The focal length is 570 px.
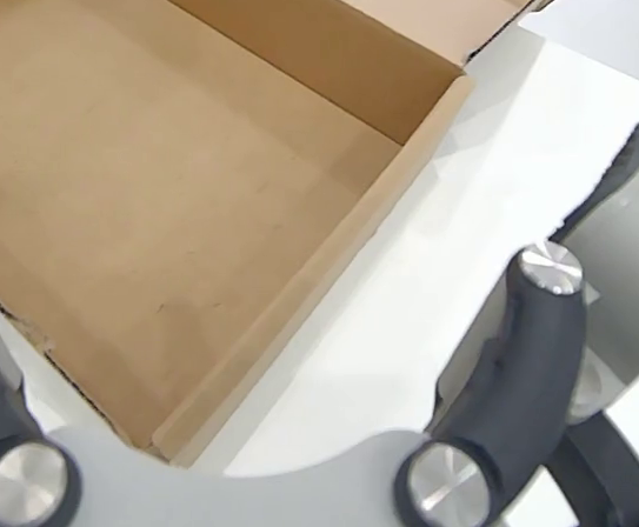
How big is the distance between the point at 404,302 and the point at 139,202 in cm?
14.0

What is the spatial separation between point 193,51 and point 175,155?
0.09m

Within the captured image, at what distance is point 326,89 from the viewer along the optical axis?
1.096 feet

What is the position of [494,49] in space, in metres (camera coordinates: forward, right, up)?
(0.392, 0.127, 0.150)

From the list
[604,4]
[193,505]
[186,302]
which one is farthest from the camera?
[604,4]

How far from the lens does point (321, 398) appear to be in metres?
0.26

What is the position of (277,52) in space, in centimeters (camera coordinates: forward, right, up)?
(33.5, -2.8, 12.9)

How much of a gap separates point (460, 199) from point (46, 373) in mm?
224

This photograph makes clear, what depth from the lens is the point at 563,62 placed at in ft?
1.30

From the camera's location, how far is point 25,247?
262mm

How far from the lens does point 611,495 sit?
9.0 centimetres

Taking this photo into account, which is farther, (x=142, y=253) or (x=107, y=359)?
(x=142, y=253)

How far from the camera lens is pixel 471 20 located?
352 millimetres

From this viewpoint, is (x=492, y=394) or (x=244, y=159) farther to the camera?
(x=244, y=159)

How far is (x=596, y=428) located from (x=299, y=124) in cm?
25.9

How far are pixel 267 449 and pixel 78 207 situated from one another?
14.3 cm

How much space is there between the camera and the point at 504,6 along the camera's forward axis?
1.374 ft

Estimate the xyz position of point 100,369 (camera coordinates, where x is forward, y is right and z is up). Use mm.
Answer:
(246, -92, -45)

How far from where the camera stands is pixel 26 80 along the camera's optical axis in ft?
1.00

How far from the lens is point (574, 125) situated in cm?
36.6

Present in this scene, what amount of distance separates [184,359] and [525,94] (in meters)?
0.28

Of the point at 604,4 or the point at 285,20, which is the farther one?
the point at 604,4

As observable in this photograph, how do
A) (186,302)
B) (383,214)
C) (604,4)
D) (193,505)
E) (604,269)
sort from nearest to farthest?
(193,505), (604,269), (383,214), (186,302), (604,4)
